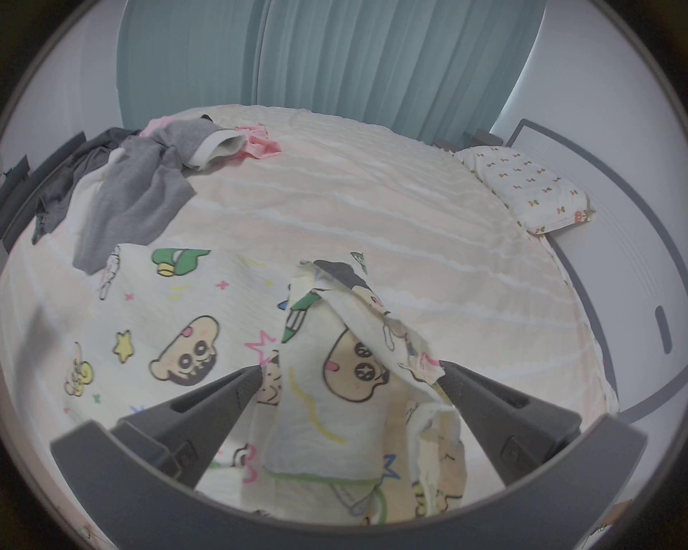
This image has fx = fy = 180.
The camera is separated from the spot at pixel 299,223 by 21 cm.
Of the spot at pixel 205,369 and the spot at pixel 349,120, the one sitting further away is the spot at pixel 349,120.
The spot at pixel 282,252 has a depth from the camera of 18 cm.
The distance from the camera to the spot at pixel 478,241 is 30 cm.
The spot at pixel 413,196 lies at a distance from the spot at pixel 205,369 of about 39 cm.
